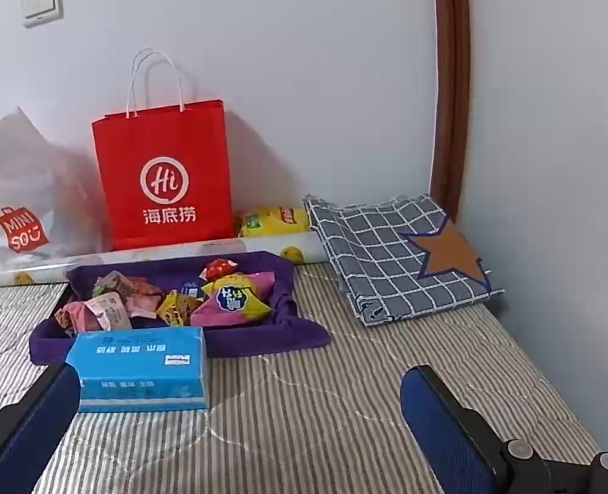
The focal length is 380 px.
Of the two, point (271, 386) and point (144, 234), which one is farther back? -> point (144, 234)
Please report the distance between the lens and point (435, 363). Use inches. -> 17.4 in
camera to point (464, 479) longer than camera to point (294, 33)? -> nope
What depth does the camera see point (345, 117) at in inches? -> 28.6 in
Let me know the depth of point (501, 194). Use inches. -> 25.2 in
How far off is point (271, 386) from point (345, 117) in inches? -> 21.2 in
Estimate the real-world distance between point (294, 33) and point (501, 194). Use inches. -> 19.0 in
